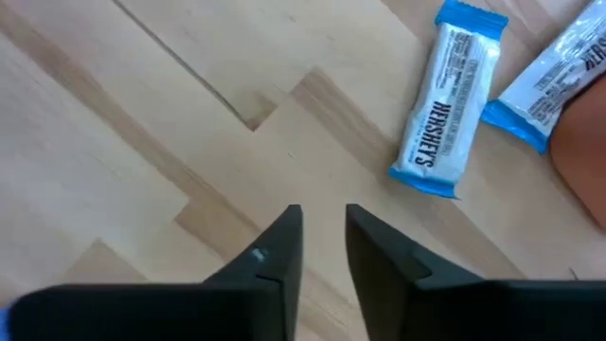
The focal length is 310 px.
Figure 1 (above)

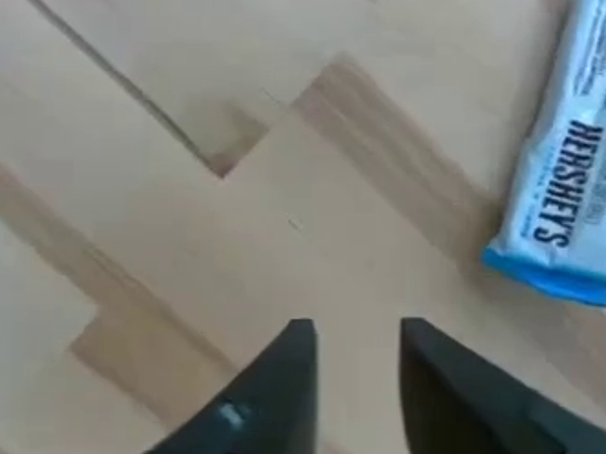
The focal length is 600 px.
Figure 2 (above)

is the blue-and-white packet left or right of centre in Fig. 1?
Right.
